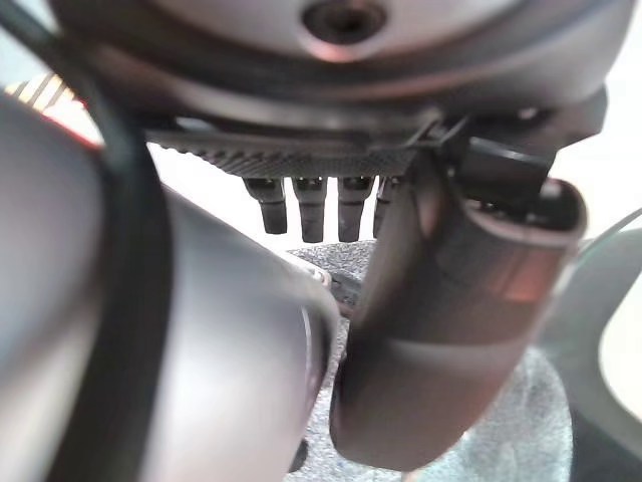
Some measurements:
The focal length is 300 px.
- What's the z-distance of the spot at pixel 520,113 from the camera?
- 2.2 in
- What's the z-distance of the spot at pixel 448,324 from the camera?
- 2.6 in
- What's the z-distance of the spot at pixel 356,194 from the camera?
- 5.7 in
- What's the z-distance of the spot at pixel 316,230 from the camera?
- 6.9 in
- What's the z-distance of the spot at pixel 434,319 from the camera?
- 2.7 in
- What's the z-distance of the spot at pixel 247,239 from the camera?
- 3.3 in
